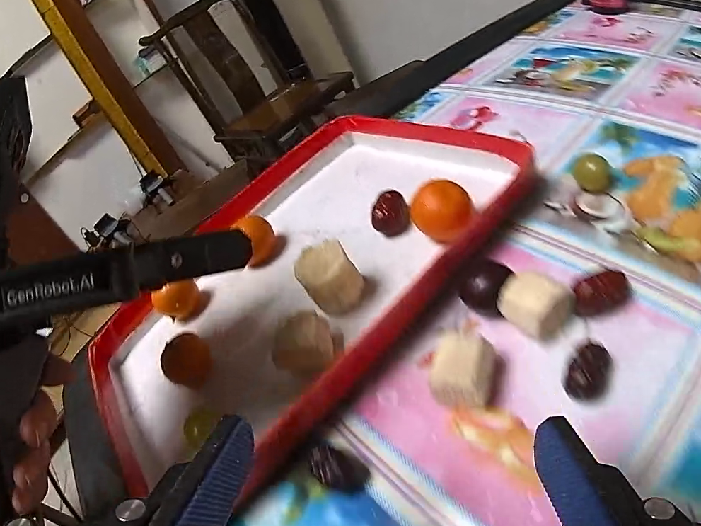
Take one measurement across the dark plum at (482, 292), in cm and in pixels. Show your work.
Actual span ~ 2.7 cm
Edge pixels: (477, 312), (492, 259)
Apparent span = sqrt((492 - 477)**2 + (312 - 259)**2) = 55 px
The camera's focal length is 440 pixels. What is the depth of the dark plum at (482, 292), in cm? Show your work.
Distance from the camera = focal length * actual span / apparent span = 440 * 2.7 / 55 = 21.6 cm
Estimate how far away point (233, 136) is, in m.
1.45
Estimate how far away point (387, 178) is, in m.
0.32
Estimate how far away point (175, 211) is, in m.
1.23
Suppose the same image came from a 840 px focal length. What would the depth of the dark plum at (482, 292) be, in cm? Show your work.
Distance from the camera = focal length * actual span / apparent span = 840 * 2.7 / 55 = 41.2 cm
